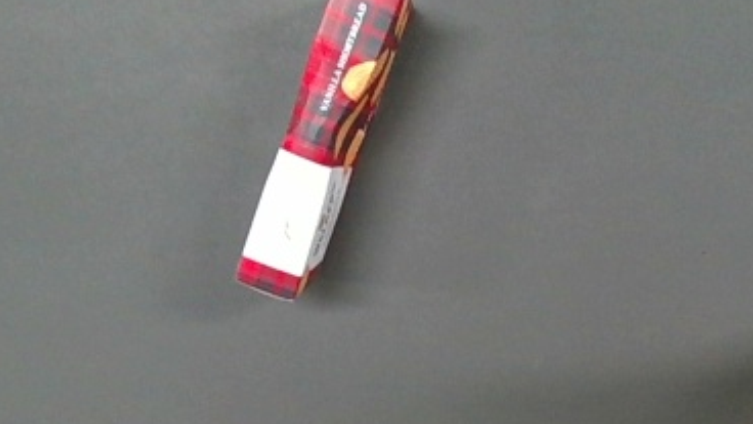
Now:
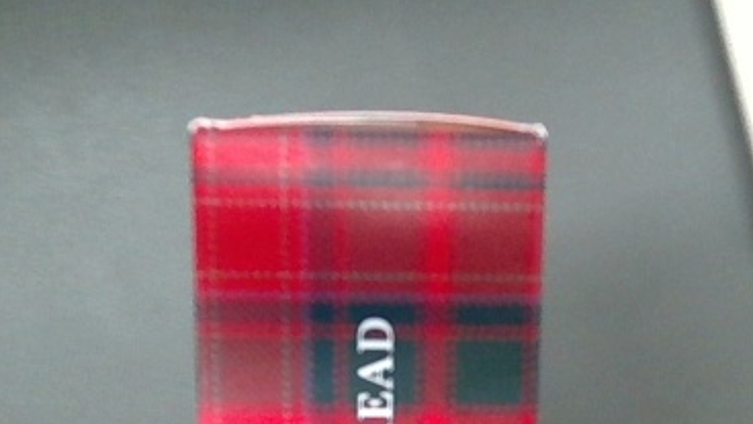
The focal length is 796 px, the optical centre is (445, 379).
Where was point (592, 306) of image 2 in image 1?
[644, 65]
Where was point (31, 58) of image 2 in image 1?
out of view
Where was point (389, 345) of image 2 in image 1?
out of view
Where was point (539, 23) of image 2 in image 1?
out of view
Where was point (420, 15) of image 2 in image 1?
out of view
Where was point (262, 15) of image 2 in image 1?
out of view
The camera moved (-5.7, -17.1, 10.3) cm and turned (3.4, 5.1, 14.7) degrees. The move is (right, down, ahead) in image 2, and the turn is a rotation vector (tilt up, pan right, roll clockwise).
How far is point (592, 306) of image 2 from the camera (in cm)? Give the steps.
Match in image 1: (644, 65)
Lens distortion: small
Corrected for the turn = (644, 65) rotated by (-3.4, -5.1, -14.7) degrees = (491, 92)
Parallax in y = 92 − 306 = -214 px
Pixels from centre = 92 − 379 = -287 px
Depth = (focal length × move down − pixels from centre × move ahead) ÷ parallax = (796 × (-17.1) − (-287) × 10.3) ÷ (-214) = (-13611.6 − (-2956.1)) ÷ (-214) = -10655.5 ÷ (-214) = 49.8 cm
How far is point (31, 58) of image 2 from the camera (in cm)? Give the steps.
Match in image 1: out of view, so can't triangulate
Depth by eye ≈ 41.4 cm
